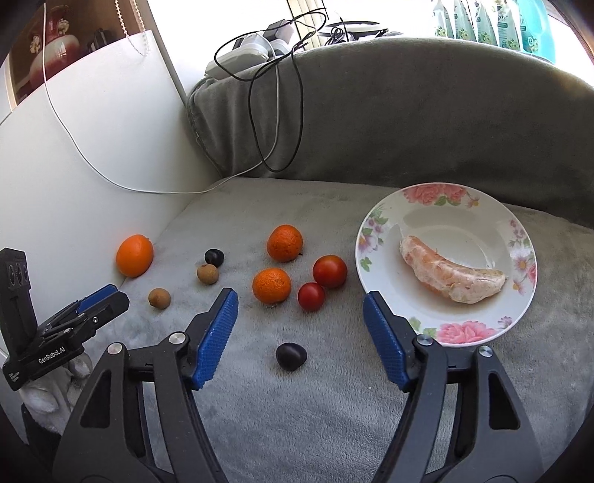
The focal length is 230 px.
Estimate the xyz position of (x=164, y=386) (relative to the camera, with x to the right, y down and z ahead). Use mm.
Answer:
(-39, 44, 48)

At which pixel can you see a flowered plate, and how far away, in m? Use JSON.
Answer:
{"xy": [375, 230], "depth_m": 0.211}

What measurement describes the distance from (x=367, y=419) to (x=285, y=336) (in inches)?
4.02

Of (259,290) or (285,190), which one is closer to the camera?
(259,290)

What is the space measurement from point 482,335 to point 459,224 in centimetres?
13.1

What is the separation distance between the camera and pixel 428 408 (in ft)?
0.131

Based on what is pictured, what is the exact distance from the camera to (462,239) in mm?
192

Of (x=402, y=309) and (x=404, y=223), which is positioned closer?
(x=402, y=309)

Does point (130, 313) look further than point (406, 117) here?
Yes

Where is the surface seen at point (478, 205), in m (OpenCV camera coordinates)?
(0.193, -0.031, 0.189)

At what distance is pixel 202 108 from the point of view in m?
0.353

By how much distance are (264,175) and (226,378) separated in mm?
346

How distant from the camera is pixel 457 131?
0.204m

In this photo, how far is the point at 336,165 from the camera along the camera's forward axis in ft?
1.099

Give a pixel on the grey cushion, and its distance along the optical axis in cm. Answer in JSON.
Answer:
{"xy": [259, 408], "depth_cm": 14.1}

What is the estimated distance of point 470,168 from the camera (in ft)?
0.735

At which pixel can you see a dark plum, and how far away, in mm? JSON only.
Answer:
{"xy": [290, 355], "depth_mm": 159}

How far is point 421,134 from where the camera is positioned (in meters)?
0.234

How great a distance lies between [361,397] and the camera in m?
0.133

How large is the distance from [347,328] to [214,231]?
243mm
